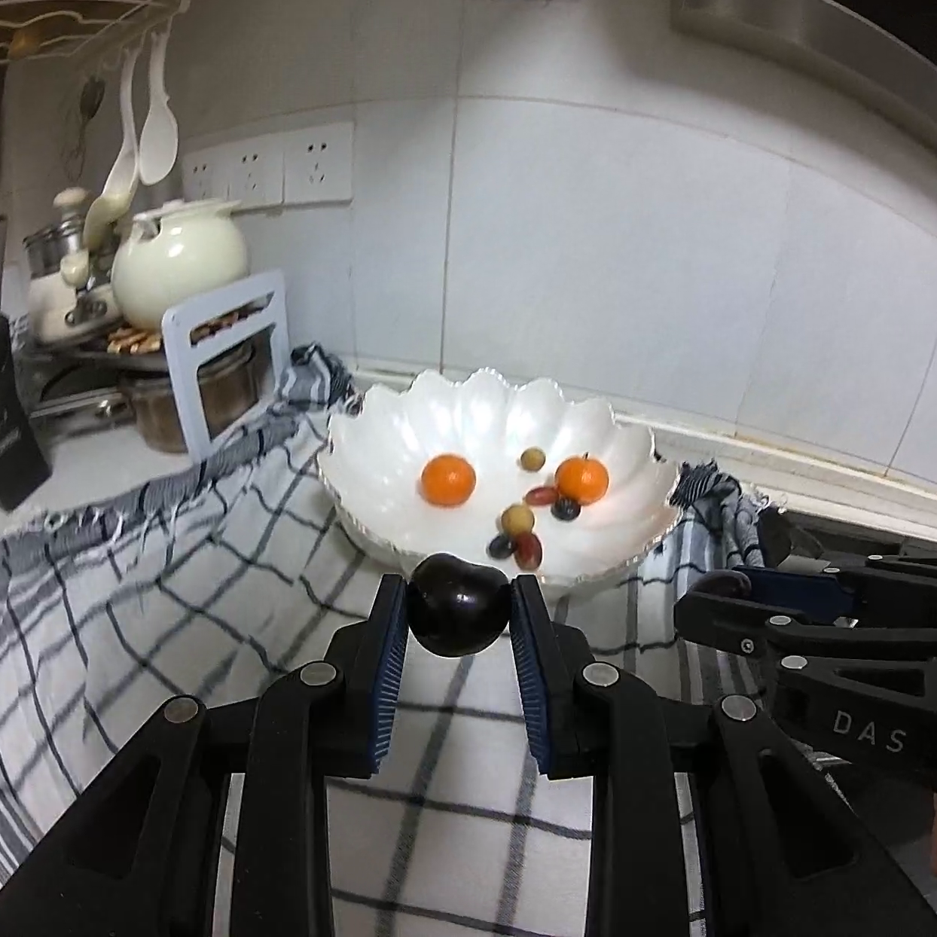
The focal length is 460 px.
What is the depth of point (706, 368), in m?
0.425
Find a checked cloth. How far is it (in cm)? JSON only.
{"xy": [111, 599], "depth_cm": 25.4}
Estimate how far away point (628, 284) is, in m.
0.404
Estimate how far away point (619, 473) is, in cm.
40.2
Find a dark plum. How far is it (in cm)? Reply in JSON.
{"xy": [458, 612], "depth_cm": 11.3}
